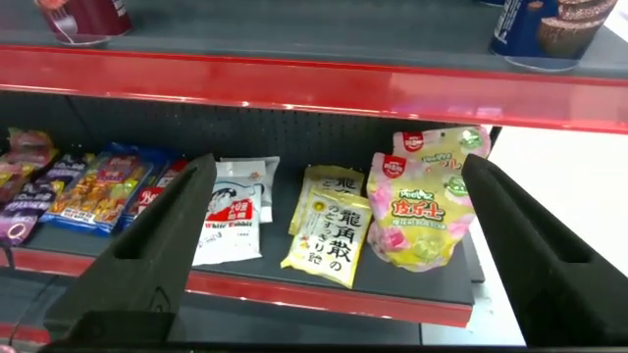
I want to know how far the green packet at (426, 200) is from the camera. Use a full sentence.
The green packet at (426, 200) sits 50.0 cm from the camera.
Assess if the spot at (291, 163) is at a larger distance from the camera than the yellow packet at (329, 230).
Yes
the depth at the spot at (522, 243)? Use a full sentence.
The spot at (522, 243) lies at roughly 8.9 cm from the camera.
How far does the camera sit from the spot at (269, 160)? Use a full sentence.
The spot at (269, 160) appears at a camera distance of 73.8 cm.
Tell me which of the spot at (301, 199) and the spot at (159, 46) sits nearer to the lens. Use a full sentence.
Of the spot at (301, 199) and the spot at (159, 46), nearest the camera position is the spot at (159, 46).
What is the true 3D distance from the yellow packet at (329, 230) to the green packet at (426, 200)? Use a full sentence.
Going straight from the yellow packet at (329, 230) to the green packet at (426, 200) covers 19.5 cm.
